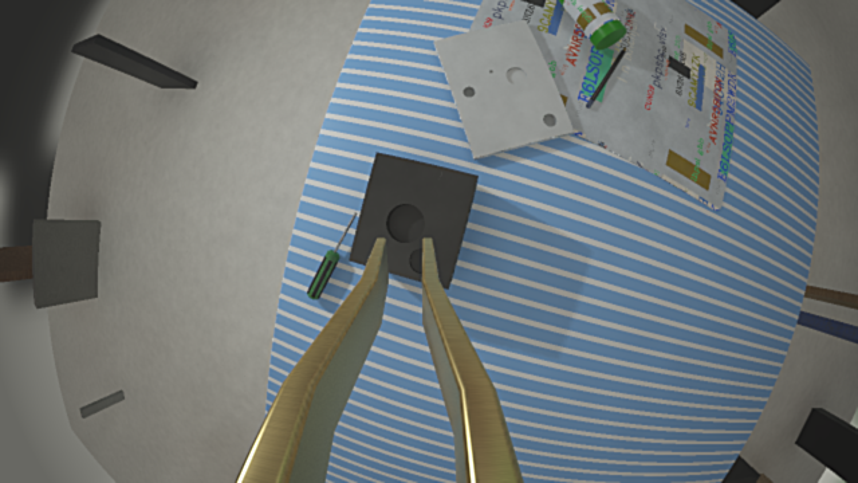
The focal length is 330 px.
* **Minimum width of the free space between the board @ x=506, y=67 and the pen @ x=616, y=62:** 33 millimetres
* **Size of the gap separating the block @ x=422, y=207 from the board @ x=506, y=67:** 29 millimetres
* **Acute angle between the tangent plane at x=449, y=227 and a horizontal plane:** 0 deg
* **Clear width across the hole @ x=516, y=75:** 27 millimetres
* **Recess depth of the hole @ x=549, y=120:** 10 millimetres
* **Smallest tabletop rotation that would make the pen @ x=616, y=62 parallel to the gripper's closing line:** 53 deg
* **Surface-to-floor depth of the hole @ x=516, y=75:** 4 millimetres
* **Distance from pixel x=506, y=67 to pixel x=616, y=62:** 165 millimetres
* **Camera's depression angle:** 82 deg
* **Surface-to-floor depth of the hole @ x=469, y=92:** 10 millimetres
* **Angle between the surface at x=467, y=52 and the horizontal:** 0 deg
